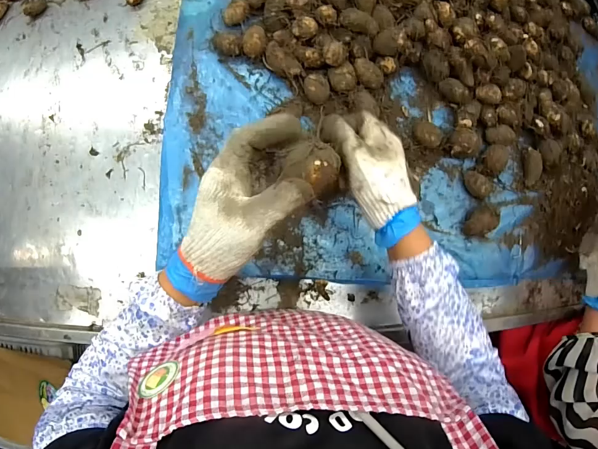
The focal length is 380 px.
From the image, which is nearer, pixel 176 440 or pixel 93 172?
pixel 176 440

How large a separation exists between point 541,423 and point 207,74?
33.18 inches

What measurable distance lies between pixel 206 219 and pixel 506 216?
480 millimetres

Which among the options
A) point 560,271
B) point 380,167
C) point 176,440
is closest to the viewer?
point 176,440

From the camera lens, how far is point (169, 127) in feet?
1.71

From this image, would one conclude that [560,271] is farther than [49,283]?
Yes

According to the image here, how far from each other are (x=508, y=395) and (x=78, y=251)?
0.57 meters

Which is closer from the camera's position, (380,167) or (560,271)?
(380,167)

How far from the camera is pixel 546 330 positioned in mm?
578

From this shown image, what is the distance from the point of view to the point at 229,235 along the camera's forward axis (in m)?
0.28

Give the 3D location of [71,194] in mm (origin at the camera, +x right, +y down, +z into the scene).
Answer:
(-344, -49, 506)

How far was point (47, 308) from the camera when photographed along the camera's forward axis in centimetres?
48.3

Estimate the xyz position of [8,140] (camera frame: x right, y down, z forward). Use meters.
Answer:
(-0.489, -0.153, 0.501)

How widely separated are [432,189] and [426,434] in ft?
1.34

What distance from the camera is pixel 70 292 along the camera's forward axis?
1.599 feet

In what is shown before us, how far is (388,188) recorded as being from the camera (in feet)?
1.18

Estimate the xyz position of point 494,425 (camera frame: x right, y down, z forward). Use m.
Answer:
(0.161, 0.153, 0.240)

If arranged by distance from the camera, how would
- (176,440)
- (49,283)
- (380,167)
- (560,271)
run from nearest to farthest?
(176,440) < (380,167) < (49,283) < (560,271)

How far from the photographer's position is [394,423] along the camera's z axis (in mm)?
206

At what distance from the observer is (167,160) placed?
517 millimetres

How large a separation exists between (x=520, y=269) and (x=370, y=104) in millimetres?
356

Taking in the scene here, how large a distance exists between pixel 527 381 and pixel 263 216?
2.004ft

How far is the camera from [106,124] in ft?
1.71
